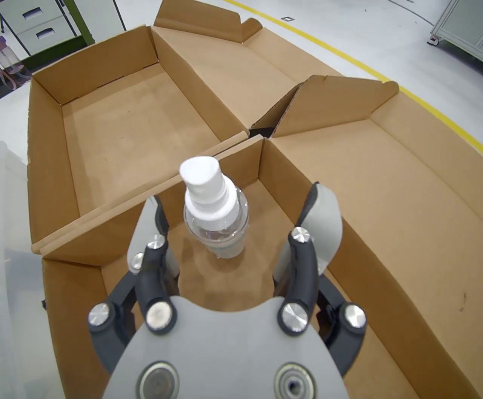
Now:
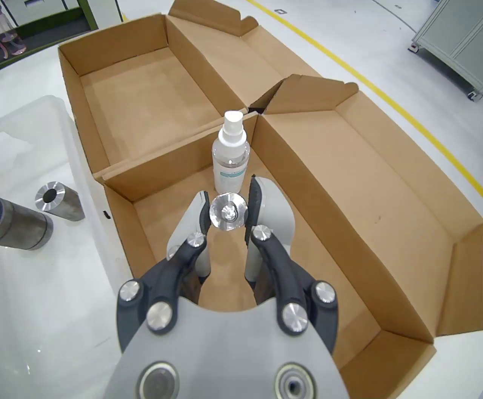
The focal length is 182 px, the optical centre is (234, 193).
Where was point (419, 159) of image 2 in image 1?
out of view
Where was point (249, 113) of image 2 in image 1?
[251, 138]
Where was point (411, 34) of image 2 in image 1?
[428, 27]
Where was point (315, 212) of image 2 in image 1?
[360, 286]
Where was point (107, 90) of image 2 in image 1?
[87, 119]
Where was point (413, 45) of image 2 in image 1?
[432, 38]
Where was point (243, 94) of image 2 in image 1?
[243, 113]
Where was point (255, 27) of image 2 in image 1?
[259, 30]
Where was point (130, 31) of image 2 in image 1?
[111, 49]
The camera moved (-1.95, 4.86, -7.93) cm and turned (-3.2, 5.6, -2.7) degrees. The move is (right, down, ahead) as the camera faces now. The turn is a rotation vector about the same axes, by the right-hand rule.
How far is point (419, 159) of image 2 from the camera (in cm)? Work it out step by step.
In image 1: out of view, so can't triangulate
Depth ≈ 29.2 cm
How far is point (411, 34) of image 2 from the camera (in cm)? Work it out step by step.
In image 1: (428, 27)
Lens distortion: too large to triangulate
Depth ≈ 206.6 cm
